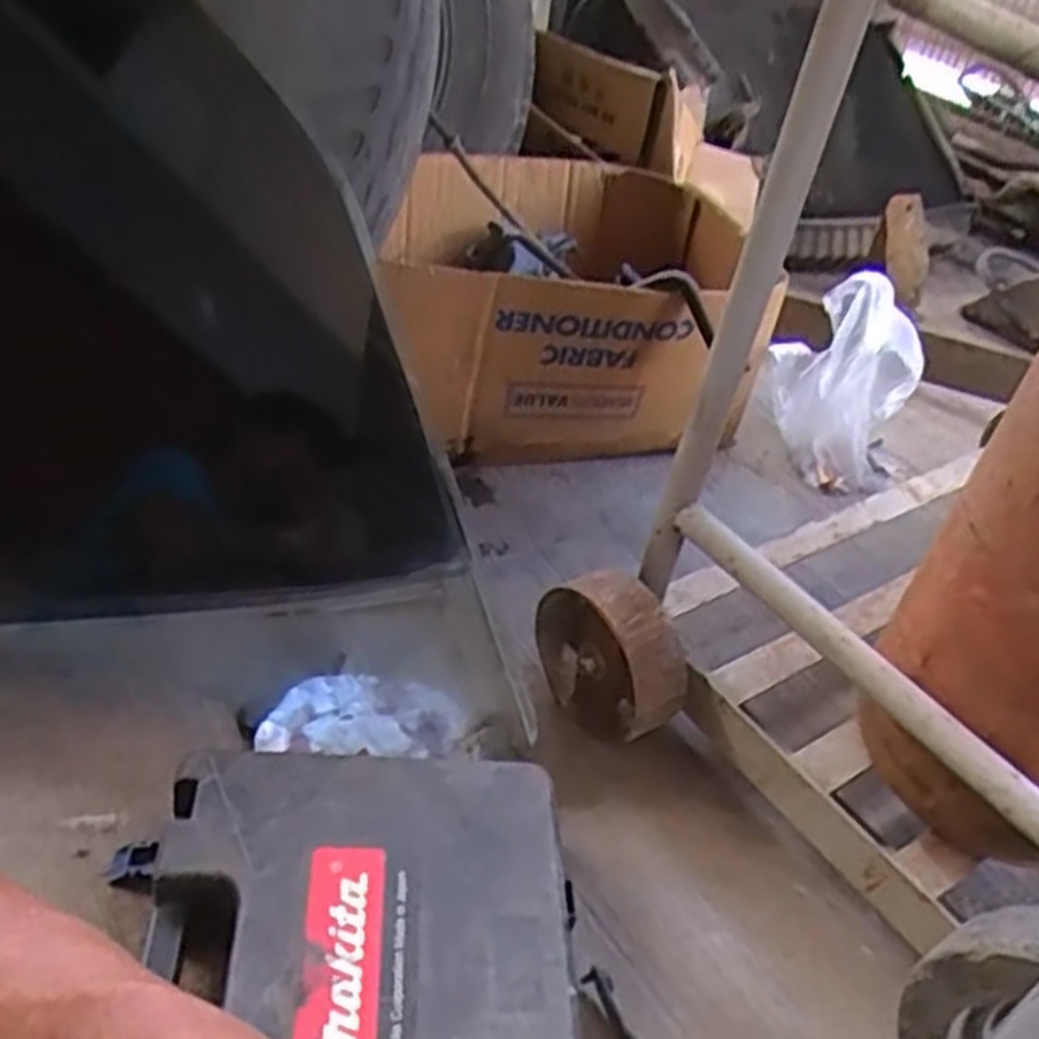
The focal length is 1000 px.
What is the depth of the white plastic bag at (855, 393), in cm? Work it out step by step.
Endpoints: (859, 271), (859, 490)
Actual span ≈ 25.7 cm
Span in pixels = 490 - 271 = 219 px
Depth = focal length * actual span / span in pixels = 1000 * 25.7 / 219 = 117.4 cm
